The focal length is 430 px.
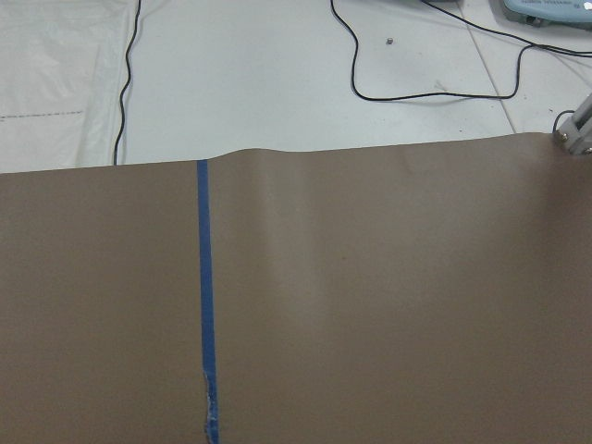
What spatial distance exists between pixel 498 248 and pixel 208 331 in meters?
0.266

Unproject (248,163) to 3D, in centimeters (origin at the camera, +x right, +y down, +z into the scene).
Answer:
(-4.7, -6.0, 41.9)

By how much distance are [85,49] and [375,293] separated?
557 millimetres

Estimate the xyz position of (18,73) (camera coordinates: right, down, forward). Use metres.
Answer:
(-0.390, -0.212, 0.602)

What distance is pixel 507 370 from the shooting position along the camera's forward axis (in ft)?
1.121

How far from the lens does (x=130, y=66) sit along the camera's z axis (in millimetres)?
622

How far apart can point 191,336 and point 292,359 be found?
8.3 centimetres

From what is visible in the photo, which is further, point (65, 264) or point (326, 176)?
point (326, 176)

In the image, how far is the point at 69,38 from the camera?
638 millimetres

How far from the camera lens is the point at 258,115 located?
590 mm

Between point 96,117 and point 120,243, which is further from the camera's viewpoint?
point 96,117

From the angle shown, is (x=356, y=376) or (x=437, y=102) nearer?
(x=356, y=376)

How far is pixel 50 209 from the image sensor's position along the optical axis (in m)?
0.393

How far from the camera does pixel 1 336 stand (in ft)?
1.119

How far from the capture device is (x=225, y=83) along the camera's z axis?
0.613 meters

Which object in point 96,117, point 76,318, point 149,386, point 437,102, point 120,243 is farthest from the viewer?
point 437,102

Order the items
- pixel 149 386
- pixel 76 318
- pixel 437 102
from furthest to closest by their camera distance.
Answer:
pixel 437 102 > pixel 76 318 > pixel 149 386

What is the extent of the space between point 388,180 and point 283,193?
104mm

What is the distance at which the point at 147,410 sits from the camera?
32.0 centimetres

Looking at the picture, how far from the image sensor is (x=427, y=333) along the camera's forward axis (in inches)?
13.91

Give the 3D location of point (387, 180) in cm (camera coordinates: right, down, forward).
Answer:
(8.8, -4.3, 42.0)

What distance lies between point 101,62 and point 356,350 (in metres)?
0.544

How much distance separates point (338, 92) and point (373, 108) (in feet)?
0.182
